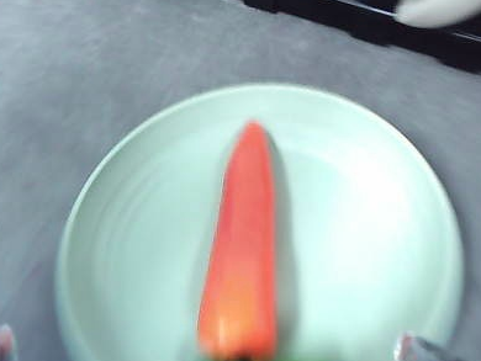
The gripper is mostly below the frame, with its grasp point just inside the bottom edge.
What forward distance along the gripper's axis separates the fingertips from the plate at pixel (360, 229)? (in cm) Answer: 15.8
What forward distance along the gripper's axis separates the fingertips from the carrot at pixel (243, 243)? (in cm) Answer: 13.3
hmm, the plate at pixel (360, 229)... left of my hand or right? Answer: right
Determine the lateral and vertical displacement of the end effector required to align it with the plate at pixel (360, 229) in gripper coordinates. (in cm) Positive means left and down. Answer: (-8.0, 2.8)
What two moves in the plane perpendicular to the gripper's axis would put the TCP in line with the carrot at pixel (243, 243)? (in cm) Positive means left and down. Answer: (-1.7, 2.6)
